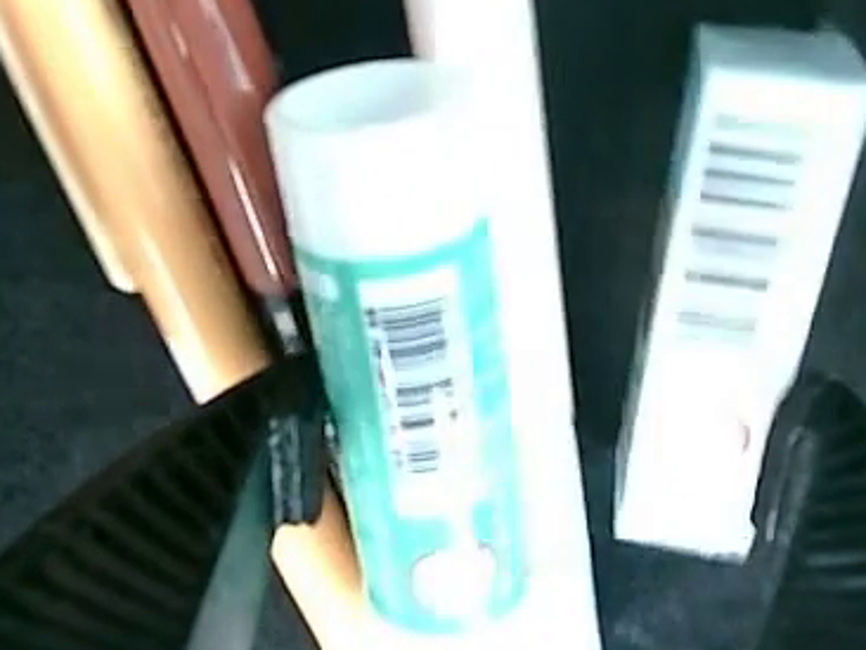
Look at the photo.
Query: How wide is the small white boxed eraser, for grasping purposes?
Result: approximately 17 millimeters
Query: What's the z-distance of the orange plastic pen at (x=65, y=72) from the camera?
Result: approximately 117 millimeters
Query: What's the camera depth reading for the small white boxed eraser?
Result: approximately 117 millimeters
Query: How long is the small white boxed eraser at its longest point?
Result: approximately 66 millimeters
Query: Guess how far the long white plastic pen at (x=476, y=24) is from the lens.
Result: approximately 110 millimeters
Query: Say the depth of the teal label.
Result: approximately 111 millimeters
